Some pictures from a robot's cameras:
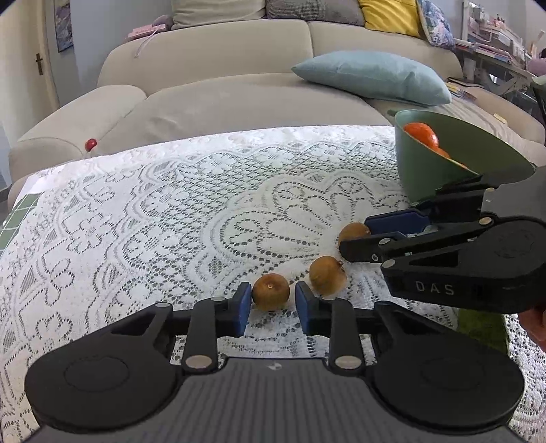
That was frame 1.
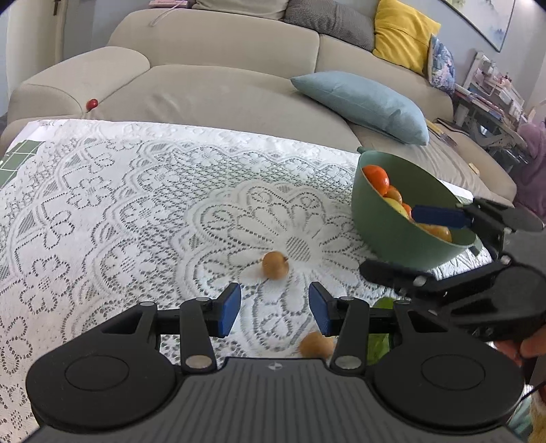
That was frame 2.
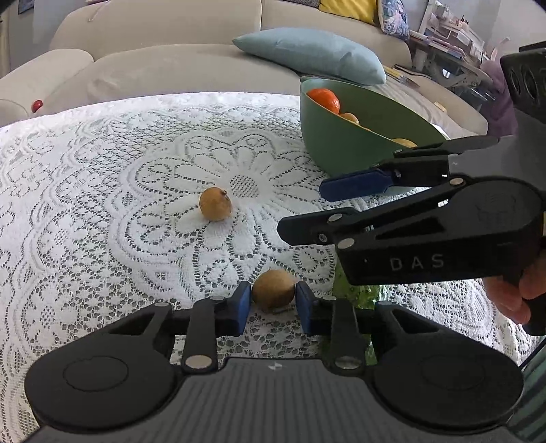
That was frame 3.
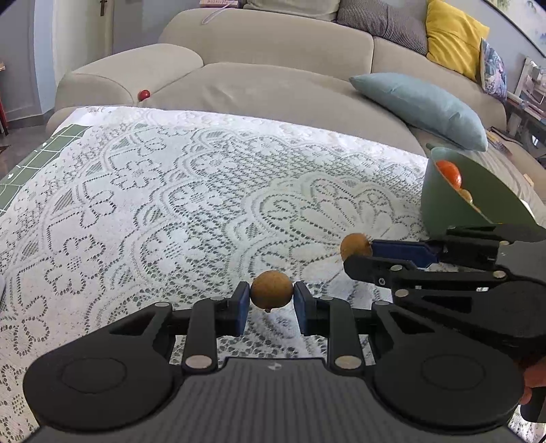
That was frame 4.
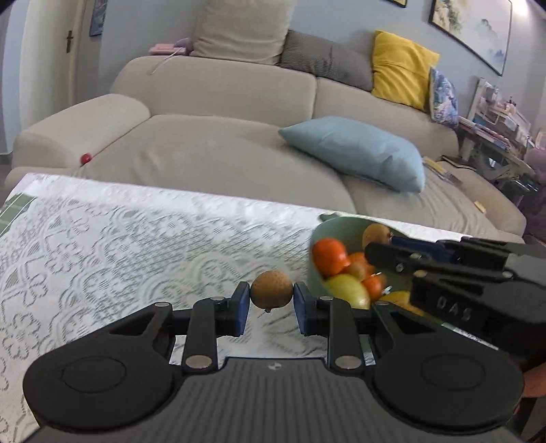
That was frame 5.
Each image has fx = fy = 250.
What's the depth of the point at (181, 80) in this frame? Looks like 0.966 metres.
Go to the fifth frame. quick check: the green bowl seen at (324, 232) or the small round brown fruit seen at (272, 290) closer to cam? Going with the small round brown fruit.
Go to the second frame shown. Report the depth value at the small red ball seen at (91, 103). Around 0.474 metres.
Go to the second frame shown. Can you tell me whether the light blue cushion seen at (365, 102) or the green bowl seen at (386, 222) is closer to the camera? It's the green bowl.
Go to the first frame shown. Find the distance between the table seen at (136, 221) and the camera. Approximately 0.242 metres.
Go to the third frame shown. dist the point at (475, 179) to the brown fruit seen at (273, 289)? About 0.123 metres.
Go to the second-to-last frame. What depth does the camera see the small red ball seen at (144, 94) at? Somewhere near 0.532 metres.
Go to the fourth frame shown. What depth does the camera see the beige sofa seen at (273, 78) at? About 0.648 metres from the camera.
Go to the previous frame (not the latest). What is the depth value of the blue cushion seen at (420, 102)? It's 0.565 metres away.
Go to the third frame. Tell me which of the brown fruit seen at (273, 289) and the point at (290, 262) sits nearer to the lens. I'd say the brown fruit seen at (273, 289).
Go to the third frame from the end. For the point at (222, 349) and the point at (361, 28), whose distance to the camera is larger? I'd go with the point at (361, 28).
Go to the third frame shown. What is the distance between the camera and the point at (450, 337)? Roughly 0.061 metres.
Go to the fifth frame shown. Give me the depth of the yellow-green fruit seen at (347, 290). Somewhere near 0.260 metres.
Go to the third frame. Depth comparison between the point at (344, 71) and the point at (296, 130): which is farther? the point at (344, 71)
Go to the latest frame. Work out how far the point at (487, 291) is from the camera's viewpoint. I'd estimate 0.085 metres.
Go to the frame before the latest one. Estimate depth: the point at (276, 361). It's 0.062 metres away.
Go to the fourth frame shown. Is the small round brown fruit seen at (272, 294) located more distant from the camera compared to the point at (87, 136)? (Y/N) N
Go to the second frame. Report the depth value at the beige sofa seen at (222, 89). It's about 0.618 metres away.
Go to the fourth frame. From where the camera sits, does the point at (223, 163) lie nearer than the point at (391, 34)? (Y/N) Y
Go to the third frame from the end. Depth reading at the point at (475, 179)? The depth is 0.088 metres.
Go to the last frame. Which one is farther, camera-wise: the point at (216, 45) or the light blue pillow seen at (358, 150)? The point at (216, 45) is the farther one.
